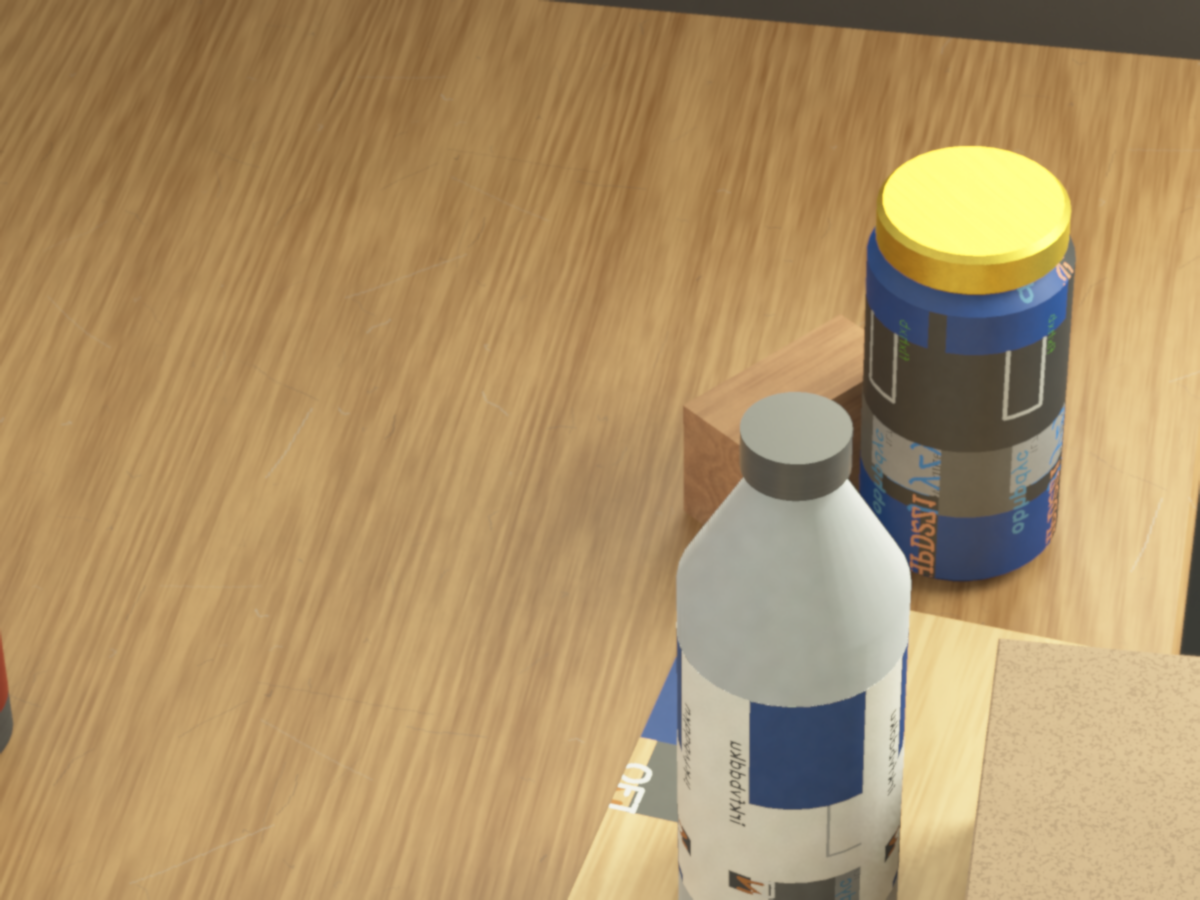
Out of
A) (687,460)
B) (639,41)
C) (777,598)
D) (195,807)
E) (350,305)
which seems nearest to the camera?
(777,598)

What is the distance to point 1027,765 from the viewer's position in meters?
1.199

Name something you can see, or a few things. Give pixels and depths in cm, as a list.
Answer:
- jar (967, 360): 130.2 cm

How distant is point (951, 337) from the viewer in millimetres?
1298

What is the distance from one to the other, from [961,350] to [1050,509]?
0.281ft

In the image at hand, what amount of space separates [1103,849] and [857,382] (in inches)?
9.70

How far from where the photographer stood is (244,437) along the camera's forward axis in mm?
1428

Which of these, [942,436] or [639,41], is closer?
[942,436]

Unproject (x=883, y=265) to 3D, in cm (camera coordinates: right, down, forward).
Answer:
(8.6, -5.6, 130.7)

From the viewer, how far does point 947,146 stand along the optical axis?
60.87 inches

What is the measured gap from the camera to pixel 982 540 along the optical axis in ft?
4.428

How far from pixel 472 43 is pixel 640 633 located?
32.9 centimetres

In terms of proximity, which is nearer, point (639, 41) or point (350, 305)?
point (350, 305)

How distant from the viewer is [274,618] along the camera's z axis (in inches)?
53.54

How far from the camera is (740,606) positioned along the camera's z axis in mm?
1160

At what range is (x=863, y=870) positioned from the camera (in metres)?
1.222

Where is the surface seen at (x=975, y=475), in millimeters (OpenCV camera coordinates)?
(116, 8, 1332)

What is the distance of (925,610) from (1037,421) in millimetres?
74
